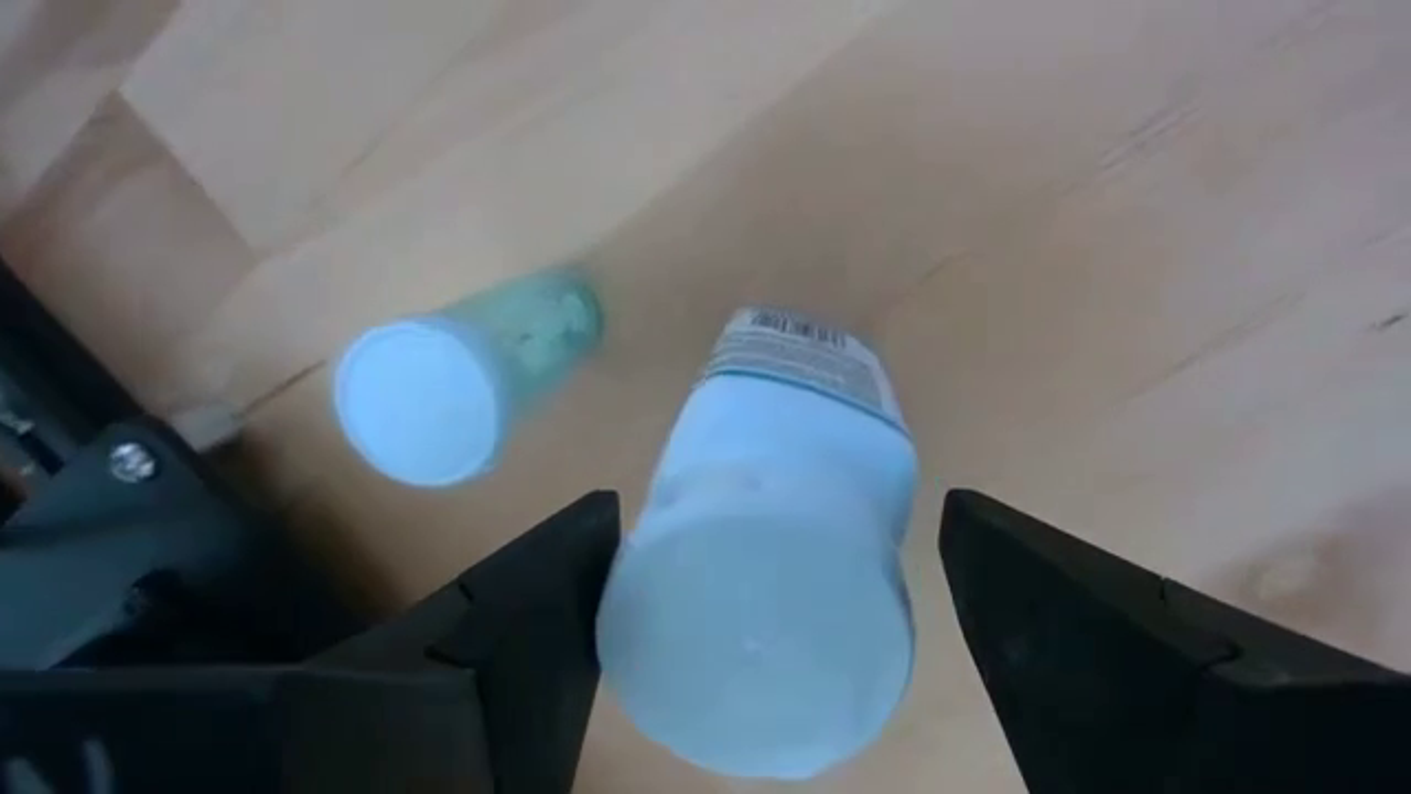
1. closer to camera: the small green bottle at pixel (453, 387) or the white medicine bottle at pixel (759, 596)?
1: the small green bottle
2: the white medicine bottle
2
2. Does a 0.5 in opening suffice to grasp the small green bottle at pixel (453, 387) across its width?
1: No
2: Yes
1
3. Let me check the distance from the white medicine bottle at pixel (759, 596) to the small green bottle at pixel (453, 387).
1: 4.1 in
2: 7.8 in
3: 2.2 in
3
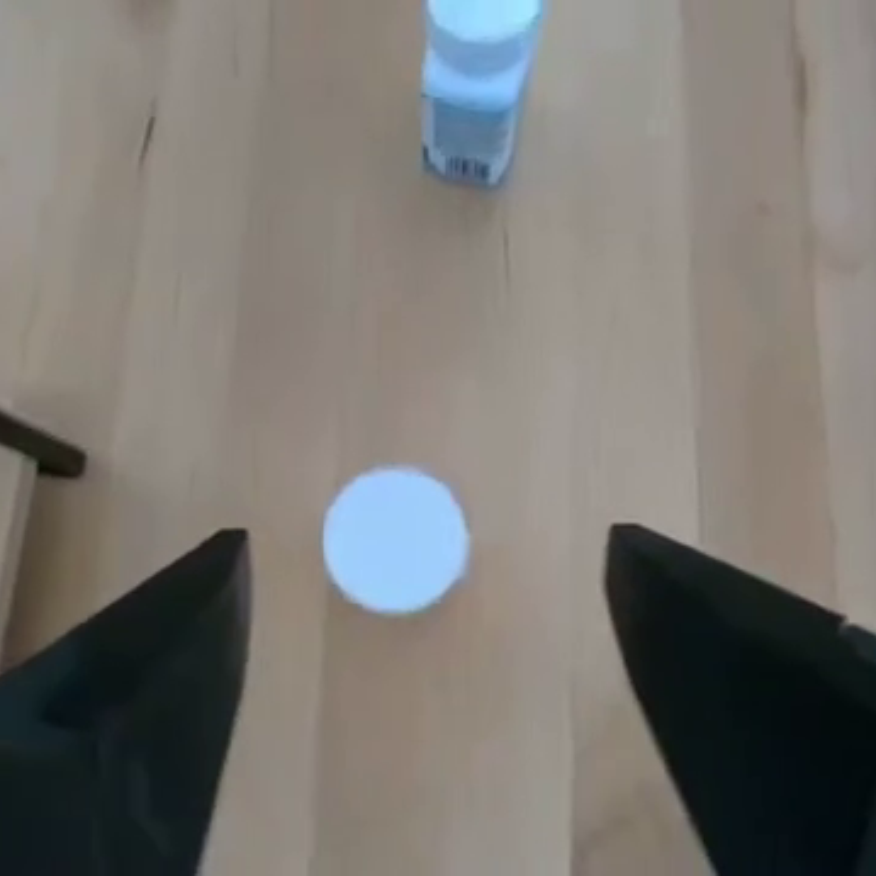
4. Does a 1 in opening suffice to grasp the white-capped bottle at pixel (395, 536) across its width?
1: Yes
2: No
2
